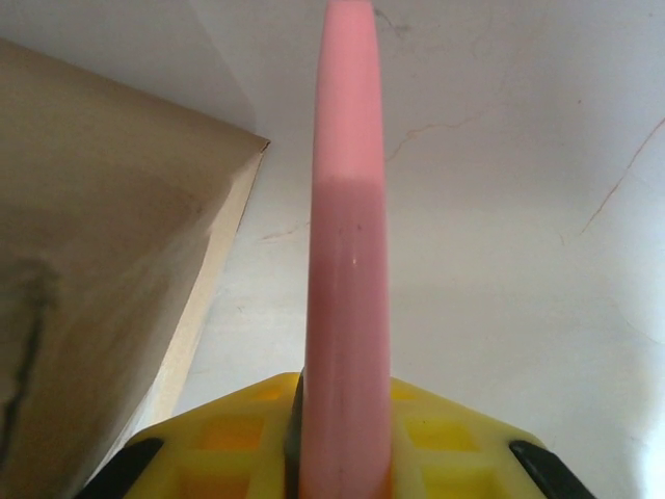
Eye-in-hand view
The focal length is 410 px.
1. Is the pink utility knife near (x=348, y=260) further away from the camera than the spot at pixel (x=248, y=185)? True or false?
false
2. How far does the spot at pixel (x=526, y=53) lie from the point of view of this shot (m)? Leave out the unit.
0.176
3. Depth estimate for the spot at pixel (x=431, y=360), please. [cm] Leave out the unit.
22.0
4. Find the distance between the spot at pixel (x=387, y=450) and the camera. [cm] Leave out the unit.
5.8
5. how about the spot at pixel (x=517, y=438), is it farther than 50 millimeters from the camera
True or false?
true
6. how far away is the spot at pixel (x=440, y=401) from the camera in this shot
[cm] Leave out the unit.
7.8
